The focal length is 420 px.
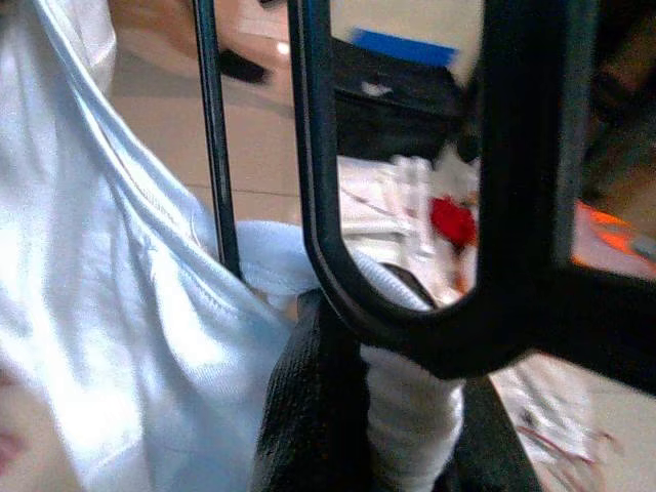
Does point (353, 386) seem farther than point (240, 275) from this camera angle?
No

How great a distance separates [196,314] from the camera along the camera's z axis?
0.331 feet

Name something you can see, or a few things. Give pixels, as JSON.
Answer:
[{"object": "hanger", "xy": [409, 308]}]

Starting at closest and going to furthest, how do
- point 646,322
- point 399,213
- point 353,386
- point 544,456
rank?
point 646,322 → point 353,386 → point 544,456 → point 399,213

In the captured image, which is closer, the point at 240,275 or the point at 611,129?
the point at 240,275

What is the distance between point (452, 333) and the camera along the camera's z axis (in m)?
0.053

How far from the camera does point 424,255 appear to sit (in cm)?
103.2

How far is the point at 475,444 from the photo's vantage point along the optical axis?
2.22 inches

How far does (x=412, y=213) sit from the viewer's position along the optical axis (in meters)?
1.062

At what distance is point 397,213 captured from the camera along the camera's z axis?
3.493ft

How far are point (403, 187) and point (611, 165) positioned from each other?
49.5cm

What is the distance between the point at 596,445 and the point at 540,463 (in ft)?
0.493

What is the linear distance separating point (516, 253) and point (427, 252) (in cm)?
101.6

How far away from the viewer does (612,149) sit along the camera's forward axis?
0.906 m

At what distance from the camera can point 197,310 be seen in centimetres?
10.1

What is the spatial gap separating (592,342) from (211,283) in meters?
0.079

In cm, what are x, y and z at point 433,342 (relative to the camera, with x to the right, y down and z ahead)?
(1.4, 1.4, 5.6)

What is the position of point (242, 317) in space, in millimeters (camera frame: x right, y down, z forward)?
(-20, 17, 96)
